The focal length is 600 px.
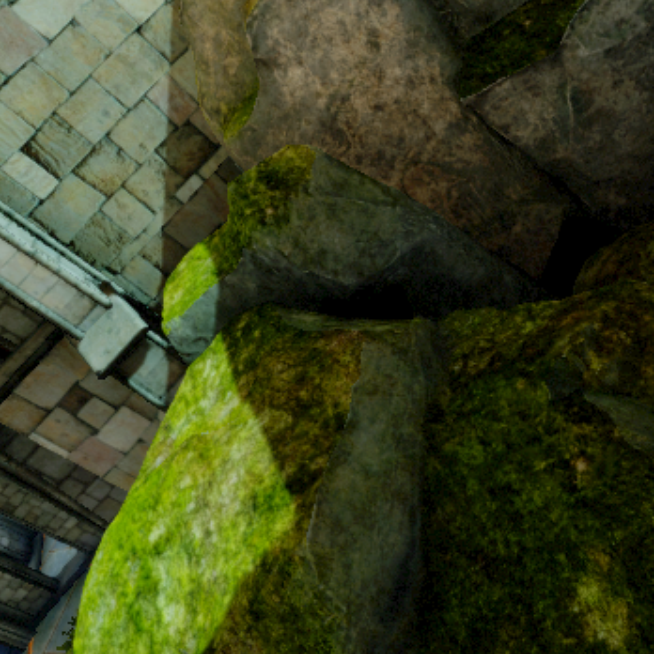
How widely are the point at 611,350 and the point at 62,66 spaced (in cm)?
727

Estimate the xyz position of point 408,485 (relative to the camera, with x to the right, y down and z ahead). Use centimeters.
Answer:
(46, 83, 346)

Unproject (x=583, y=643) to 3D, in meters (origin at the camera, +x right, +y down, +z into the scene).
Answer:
(0.98, 1.16, 2.45)

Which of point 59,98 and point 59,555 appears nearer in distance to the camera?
point 59,98

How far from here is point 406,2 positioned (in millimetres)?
5115

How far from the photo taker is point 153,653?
3.70 metres

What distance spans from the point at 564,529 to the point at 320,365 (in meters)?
1.76

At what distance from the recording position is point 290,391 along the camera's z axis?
156 inches

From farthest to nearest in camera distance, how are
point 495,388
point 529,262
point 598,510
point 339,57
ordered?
point 529,262, point 339,57, point 495,388, point 598,510

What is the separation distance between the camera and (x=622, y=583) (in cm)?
245

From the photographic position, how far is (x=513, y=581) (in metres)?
2.82

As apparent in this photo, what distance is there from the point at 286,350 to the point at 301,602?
168 cm

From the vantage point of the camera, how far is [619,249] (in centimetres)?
492

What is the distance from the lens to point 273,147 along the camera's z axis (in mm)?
6053

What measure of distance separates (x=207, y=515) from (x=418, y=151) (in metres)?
3.90

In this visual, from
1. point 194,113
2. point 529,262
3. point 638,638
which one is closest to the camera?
point 638,638

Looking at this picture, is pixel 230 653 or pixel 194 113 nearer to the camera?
pixel 230 653

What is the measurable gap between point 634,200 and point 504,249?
4.49 ft

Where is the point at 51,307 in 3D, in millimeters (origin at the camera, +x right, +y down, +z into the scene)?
(-3386, -323, 7781)

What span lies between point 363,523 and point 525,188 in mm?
4040

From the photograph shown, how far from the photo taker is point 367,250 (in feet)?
15.8

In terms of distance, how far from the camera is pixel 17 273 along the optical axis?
749 centimetres
